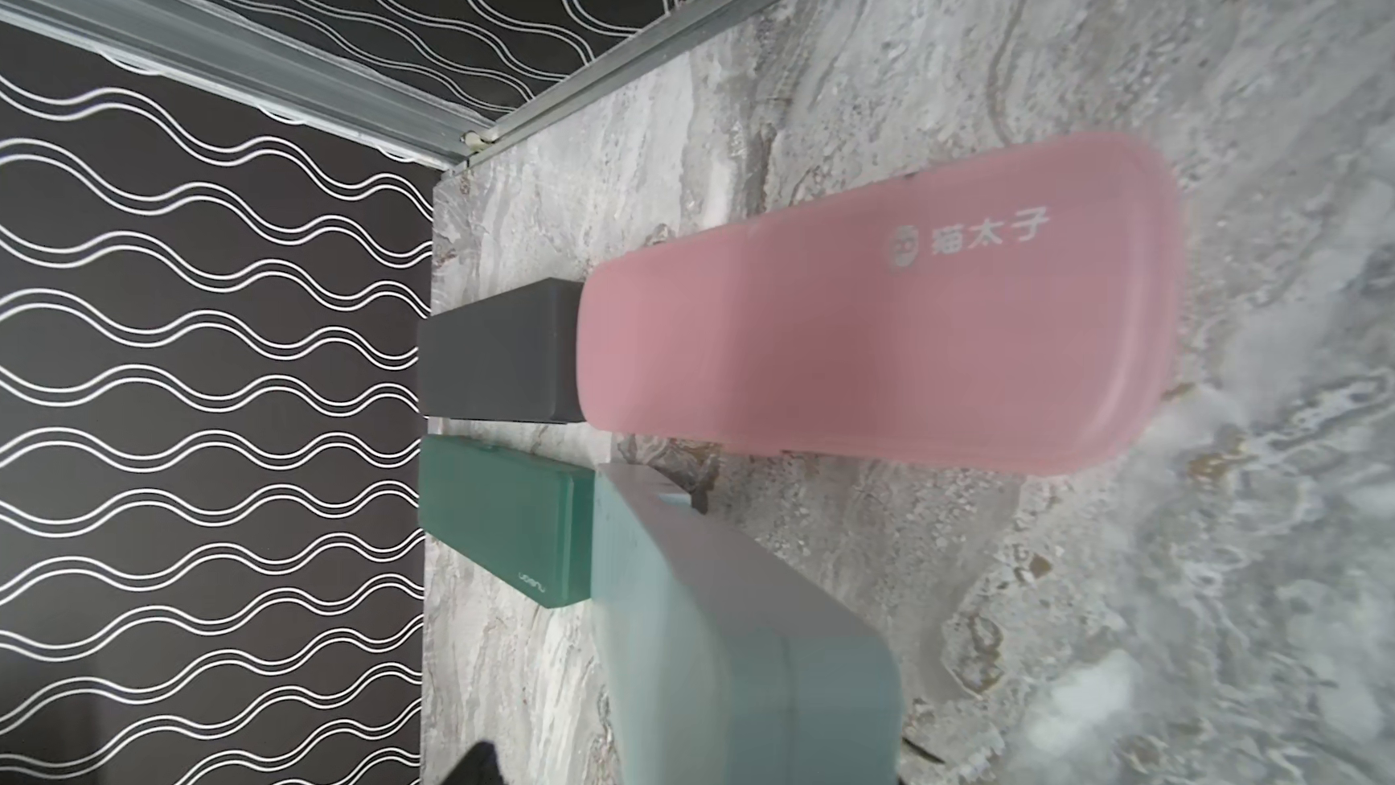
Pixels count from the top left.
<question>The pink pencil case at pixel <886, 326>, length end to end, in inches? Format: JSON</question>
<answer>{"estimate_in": 8.4}</answer>
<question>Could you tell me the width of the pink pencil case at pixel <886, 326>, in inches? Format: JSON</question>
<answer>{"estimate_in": 3.0}</answer>
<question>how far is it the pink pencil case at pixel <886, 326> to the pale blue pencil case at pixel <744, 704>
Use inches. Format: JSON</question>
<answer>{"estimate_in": 4.8}</answer>
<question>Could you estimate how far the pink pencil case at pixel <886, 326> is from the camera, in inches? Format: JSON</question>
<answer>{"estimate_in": 6.1}</answer>
